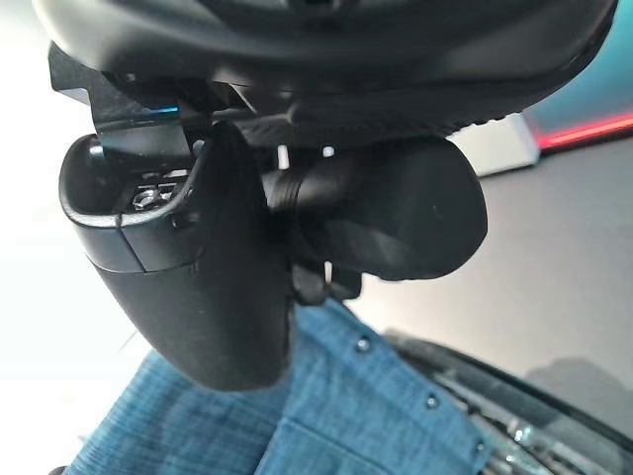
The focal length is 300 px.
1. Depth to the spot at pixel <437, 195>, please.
That's 7.8 centimeters.
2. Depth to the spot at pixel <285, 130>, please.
That's 8.0 centimeters.
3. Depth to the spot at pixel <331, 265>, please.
That's 10.1 centimeters.
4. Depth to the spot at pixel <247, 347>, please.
That's 7.9 centimeters.
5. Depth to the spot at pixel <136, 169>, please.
That's 6.4 centimeters.
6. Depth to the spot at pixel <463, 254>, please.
That's 8.3 centimeters.
